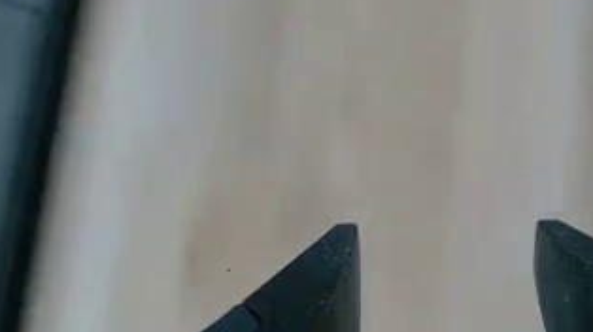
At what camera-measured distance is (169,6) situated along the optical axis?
35.8cm

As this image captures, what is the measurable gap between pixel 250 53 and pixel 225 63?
0.055 feet

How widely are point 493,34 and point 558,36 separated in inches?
1.04

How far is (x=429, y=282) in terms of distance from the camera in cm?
23.9

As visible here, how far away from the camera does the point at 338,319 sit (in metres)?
0.084

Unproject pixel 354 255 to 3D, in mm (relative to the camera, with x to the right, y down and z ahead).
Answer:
(9, 14, 94)

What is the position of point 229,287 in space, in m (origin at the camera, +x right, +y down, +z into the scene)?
(-0.030, 0.057, 0.298)

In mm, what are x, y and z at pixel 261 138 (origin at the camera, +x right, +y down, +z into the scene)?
(-16, -13, 302)

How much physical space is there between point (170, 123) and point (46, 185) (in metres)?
0.100

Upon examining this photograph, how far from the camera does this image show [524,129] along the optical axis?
22.6cm

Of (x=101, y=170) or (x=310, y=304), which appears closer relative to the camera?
(x=310, y=304)

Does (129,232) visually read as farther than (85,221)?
No

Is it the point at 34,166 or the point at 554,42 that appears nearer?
the point at 554,42

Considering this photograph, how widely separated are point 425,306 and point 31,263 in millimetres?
248

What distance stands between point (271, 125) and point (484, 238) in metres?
0.120

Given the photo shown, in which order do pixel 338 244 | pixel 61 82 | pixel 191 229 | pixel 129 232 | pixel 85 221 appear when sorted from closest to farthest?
pixel 338 244 < pixel 191 229 < pixel 129 232 < pixel 85 221 < pixel 61 82

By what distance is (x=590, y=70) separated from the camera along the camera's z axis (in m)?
0.214

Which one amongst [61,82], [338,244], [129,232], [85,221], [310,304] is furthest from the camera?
[61,82]

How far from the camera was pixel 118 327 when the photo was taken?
33.7cm

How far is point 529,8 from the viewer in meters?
0.231

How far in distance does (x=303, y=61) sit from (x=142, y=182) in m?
0.115

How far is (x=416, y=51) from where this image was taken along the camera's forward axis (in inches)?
10.19

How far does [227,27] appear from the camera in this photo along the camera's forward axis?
0.328 meters
